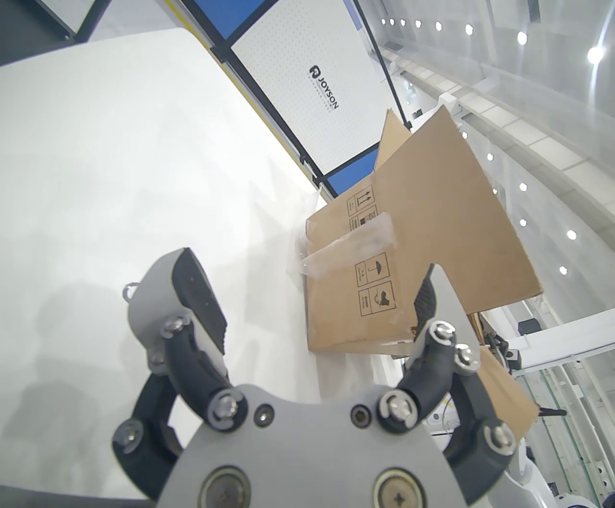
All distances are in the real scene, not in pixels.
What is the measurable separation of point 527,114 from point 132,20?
26.382ft

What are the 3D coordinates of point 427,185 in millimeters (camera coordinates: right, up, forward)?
(136, 81, 271)

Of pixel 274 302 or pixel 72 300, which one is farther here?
pixel 274 302

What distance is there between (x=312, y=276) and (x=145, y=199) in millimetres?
237

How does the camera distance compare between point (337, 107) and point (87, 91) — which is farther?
point (337, 107)

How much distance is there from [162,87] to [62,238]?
0.815ft

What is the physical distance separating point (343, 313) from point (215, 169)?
0.262 m

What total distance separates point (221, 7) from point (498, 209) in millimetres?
2472

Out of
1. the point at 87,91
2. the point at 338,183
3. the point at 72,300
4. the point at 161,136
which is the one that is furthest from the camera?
the point at 338,183

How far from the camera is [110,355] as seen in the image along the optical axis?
0.471 ft

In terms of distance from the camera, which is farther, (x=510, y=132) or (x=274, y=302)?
(x=510, y=132)

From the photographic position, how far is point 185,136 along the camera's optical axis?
285 mm

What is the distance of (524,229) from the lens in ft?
21.464

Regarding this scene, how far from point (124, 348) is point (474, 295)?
28.3 centimetres

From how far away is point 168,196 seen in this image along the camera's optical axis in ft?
0.760

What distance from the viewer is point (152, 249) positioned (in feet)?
0.644

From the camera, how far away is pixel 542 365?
5.001m

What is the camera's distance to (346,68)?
190.3 cm

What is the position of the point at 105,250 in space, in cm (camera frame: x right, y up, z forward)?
(-15.7, 0.2, 16.6)

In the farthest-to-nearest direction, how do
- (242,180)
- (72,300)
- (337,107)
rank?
1. (337,107)
2. (242,180)
3. (72,300)

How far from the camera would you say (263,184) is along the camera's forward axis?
1.318 feet

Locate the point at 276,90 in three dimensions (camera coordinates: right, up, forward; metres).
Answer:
(-0.329, 1.473, 2.023)

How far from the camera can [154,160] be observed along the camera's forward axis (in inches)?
9.15
